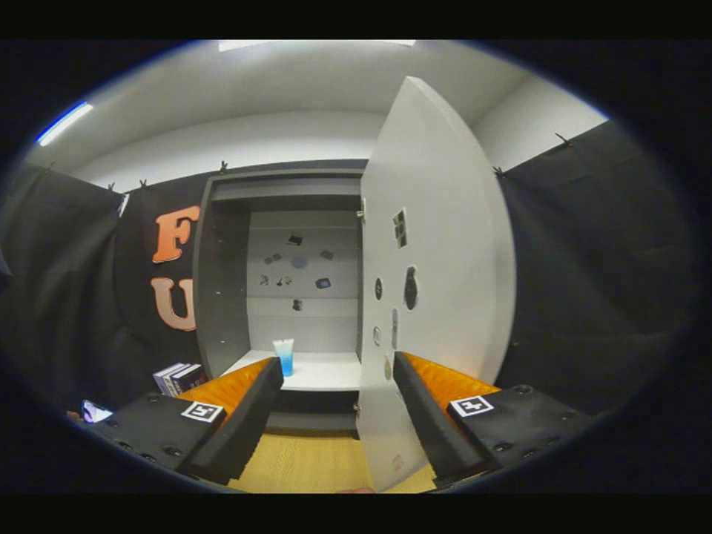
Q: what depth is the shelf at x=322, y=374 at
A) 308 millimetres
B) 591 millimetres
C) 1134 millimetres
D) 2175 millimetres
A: B
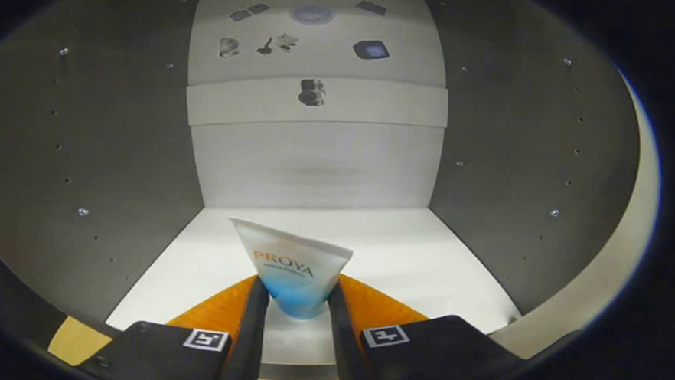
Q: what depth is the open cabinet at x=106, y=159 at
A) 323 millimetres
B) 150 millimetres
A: B
